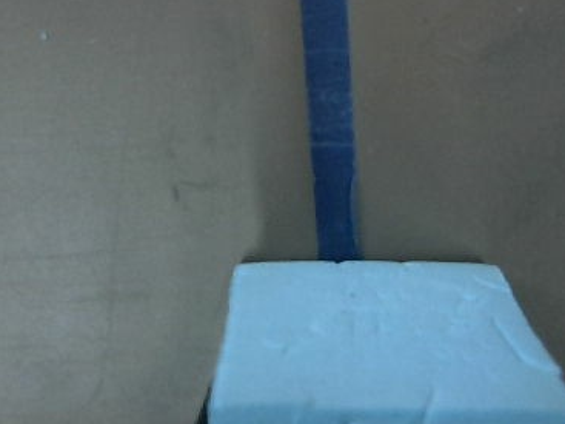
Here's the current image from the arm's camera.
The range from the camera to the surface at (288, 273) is 16.2 centimetres.
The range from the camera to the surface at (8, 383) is 18.5 centimetres.
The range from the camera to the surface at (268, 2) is 15.2 centimetres.
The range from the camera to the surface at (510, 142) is 16.0 centimetres.
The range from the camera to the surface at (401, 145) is 16.1 centimetres.
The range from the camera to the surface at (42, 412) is 18.7 centimetres.
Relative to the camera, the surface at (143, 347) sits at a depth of 18.0 centimetres.
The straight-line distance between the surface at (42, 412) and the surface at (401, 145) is 11.1 centimetres.
